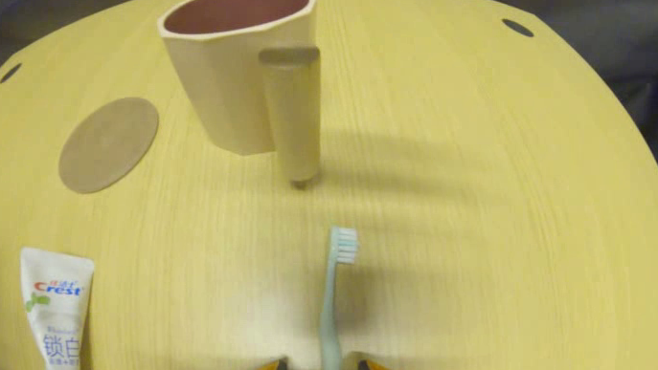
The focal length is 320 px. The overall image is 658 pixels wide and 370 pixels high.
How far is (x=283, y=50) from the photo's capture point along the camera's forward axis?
0.307 feet

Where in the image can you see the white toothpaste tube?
(57, 334)

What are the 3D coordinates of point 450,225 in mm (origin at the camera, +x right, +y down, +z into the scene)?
(71, 25, 170)

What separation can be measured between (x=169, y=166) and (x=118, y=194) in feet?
0.133

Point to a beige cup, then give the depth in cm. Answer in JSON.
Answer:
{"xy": [234, 76], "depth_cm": 12.2}

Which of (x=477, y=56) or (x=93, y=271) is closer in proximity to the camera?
(x=93, y=271)

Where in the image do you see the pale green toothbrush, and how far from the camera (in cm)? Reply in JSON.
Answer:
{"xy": [331, 362], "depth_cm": 12.4}

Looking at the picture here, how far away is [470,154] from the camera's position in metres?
0.198

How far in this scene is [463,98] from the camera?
0.743 ft

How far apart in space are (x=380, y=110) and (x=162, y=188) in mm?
155

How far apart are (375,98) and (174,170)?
147 millimetres

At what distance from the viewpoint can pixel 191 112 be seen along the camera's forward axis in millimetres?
201

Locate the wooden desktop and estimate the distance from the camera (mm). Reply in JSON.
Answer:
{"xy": [507, 219], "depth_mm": 175}

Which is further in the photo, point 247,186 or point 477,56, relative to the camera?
point 477,56

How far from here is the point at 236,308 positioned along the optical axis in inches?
5.46

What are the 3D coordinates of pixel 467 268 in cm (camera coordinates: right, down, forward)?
(7.9, 5.1, 15.7)

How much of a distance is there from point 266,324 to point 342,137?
0.133 metres

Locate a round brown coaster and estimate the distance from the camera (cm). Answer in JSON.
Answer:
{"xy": [107, 143], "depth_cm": 18.6}

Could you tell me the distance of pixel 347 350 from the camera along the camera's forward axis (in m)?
0.131

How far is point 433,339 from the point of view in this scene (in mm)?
136

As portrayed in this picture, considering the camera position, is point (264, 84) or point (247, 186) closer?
point (264, 84)

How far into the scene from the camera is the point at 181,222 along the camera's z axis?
160mm
